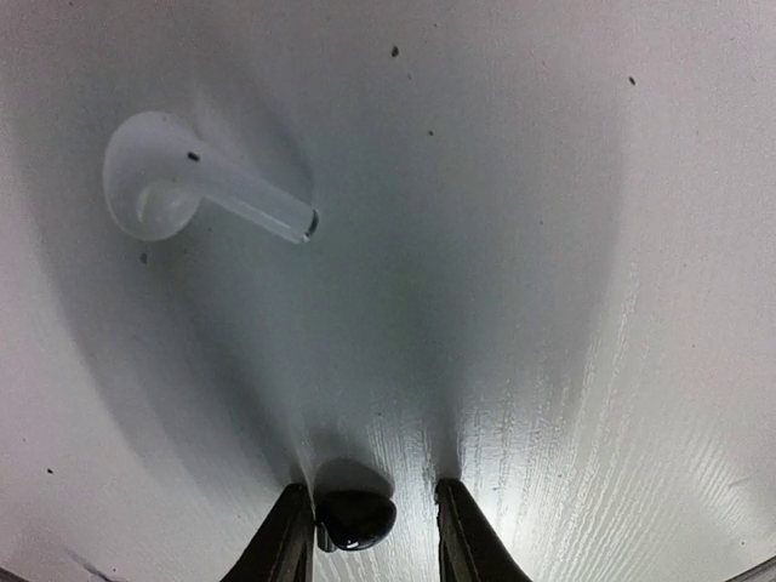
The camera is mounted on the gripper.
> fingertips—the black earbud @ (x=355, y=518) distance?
0.3 in
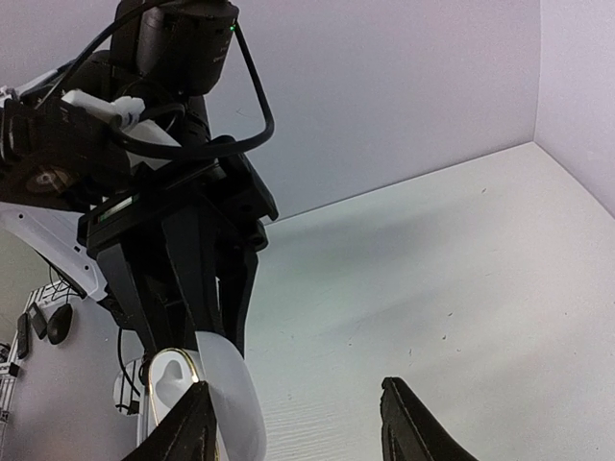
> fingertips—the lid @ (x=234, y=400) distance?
0.8 in
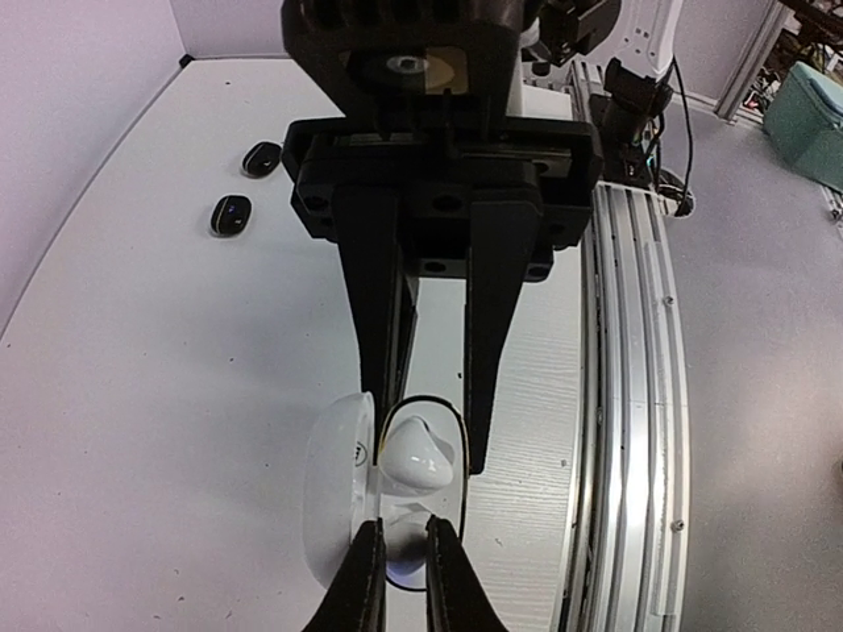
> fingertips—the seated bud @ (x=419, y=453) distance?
0.8 in
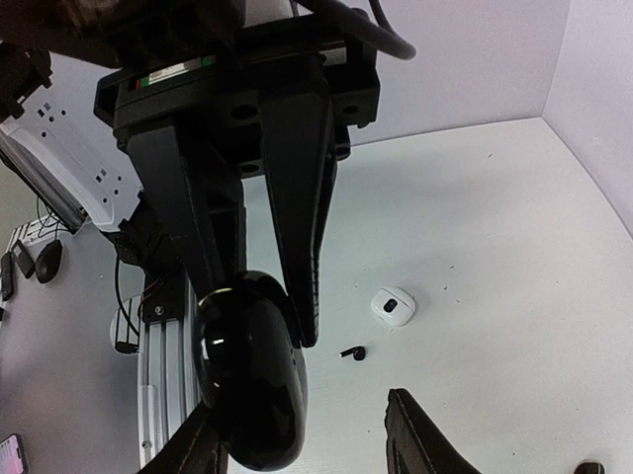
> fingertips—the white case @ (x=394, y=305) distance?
13.3 in
